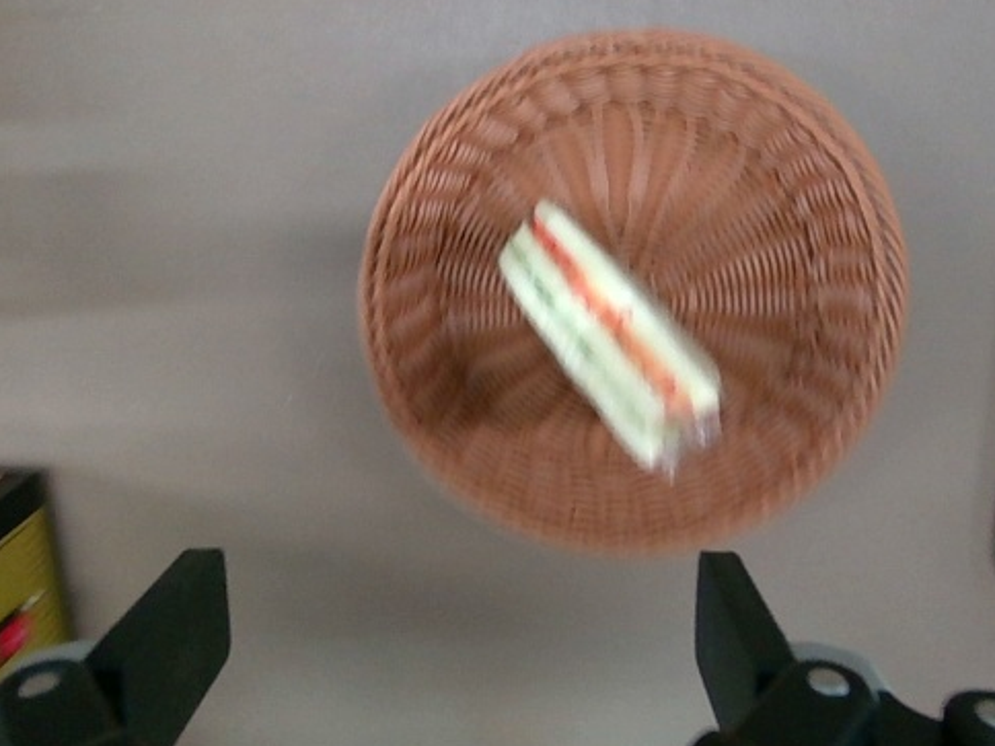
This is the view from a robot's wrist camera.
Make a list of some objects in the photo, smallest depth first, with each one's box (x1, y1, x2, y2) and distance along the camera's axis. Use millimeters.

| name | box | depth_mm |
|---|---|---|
| wrapped sandwich | [500, 201, 720, 477] | 372 |
| wicker basket | [360, 31, 907, 553] | 450 |

